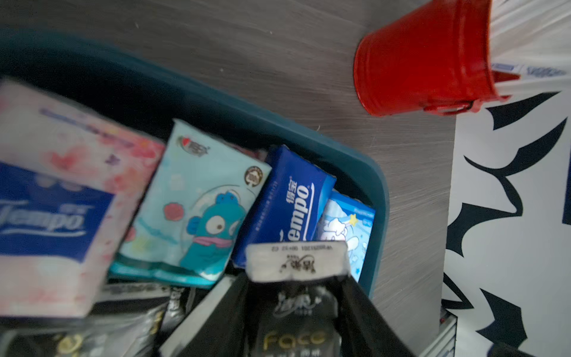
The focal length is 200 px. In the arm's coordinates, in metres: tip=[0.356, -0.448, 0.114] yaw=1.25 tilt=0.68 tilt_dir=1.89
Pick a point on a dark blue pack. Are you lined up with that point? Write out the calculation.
Dark blue pack: pixel (282, 218)
Where the gripper would land if lowered vertically: (290, 285)
Error right in the image ~ 0.013 m (measured in the arm's xy plane; from this camera angle, the point appears left of the landing spot)
Error up in the image ~ 0.022 m
Image right, in the arm's axes = (cos(yaw), sin(yaw)) = (cos(1.25), sin(1.25)) = (0.315, 0.949)
Image up, in the arm's axes = (-sin(yaw), cos(yaw)) = (-0.949, 0.315)
Move = error right * image right + error up * image up = 0.013 * (0.315, 0.949) + 0.022 * (-0.949, 0.315) = (-0.017, 0.019) m
Target = tip + move = (0.356, -0.448) + (-0.017, 0.019) = (0.339, -0.429) m
Length of the move = sqrt((-0.017)**2 + 0.019**2) = 0.025 m
Lined up (within 0.02 m)? 0.025 >= 0.02, so no
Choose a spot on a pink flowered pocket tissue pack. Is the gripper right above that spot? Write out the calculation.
Pink flowered pocket tissue pack: pixel (78, 165)
Where the gripper would land if lowered vertically: (290, 285)
Error right in the image ~ -0.076 m
Error up in the image ~ 0.055 m
Image right, in the arm's axes = (cos(yaw), sin(yaw)) = (cos(1.25), sin(1.25)) = (0.315, 0.949)
Image up, in the arm's axes = (-sin(yaw), cos(yaw)) = (-0.949, 0.315)
Move = error right * image right + error up * image up = -0.076 * (0.315, 0.949) + 0.055 * (-0.949, 0.315) = (-0.076, -0.055) m
Target = tip + move = (0.356, -0.448) + (-0.076, -0.055) = (0.280, -0.503) m
Length of the move = sqrt((-0.076)**2 + (-0.055)**2) = 0.094 m
Lined up (within 0.02 m)? 0.094 >= 0.02, so no
